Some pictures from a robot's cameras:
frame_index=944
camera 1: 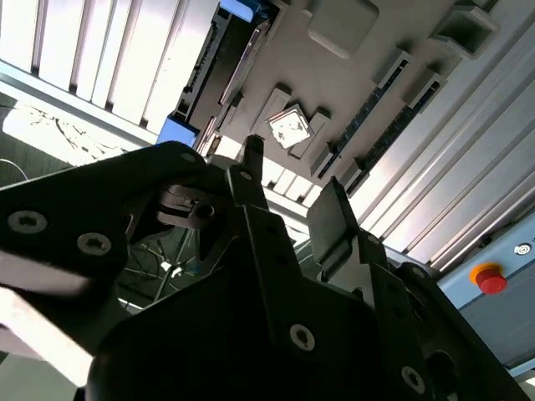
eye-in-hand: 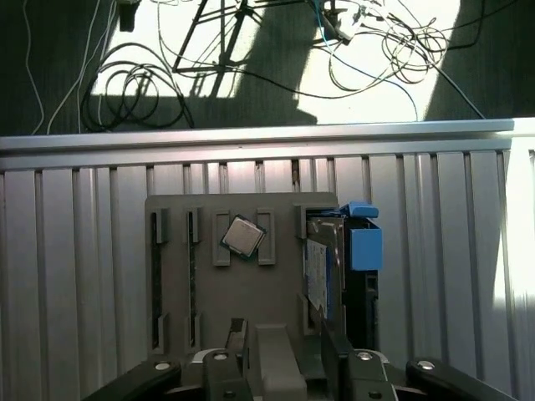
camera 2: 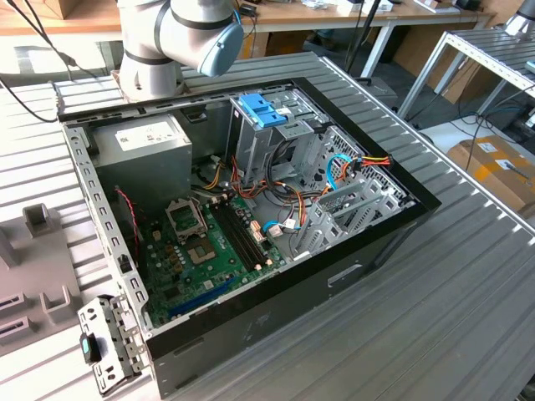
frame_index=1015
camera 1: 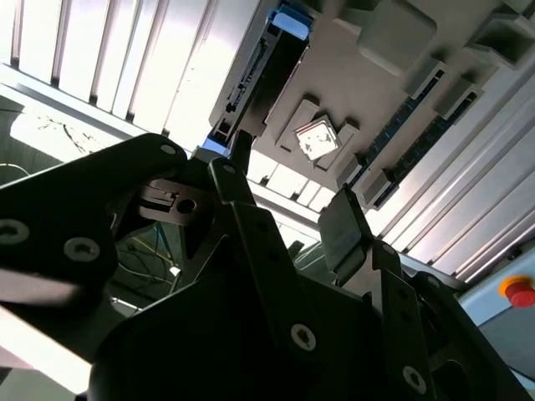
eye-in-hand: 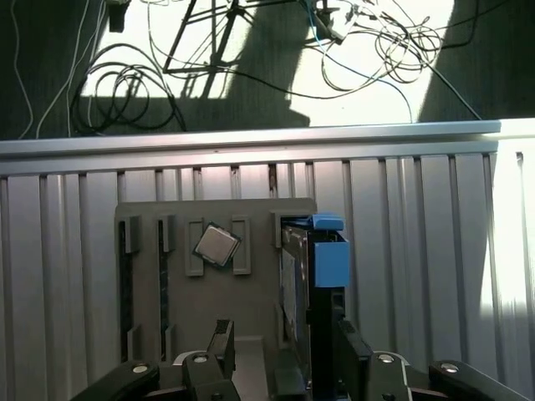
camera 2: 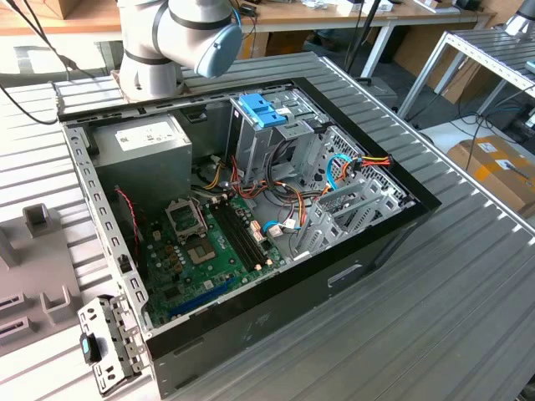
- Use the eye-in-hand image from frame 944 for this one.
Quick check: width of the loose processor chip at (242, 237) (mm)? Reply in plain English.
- About 37mm, judging by the image.
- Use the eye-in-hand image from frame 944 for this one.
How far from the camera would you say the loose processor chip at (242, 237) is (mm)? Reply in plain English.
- Roughly 343mm from the viewpoint.
